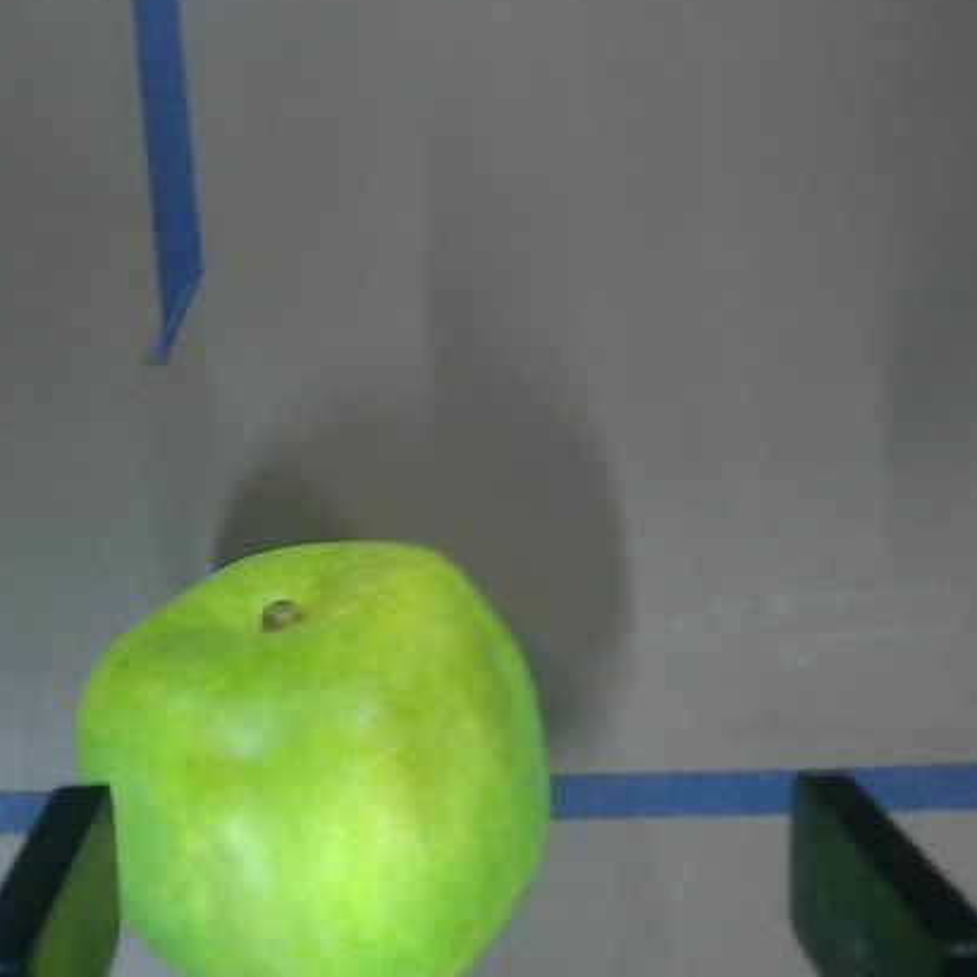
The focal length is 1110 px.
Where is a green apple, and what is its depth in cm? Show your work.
Pixel: (314, 736)
Edges: (77, 759), (545, 759)
Apparent span = 545 - 77 = 468 px
Real span ≈ 8.1 cm
Depth = focal length * real span / apparent span = 1110 * 8.1 / 468 = 19.2 cm
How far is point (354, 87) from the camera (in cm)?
22.8
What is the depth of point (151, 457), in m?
0.240
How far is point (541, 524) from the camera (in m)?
0.231
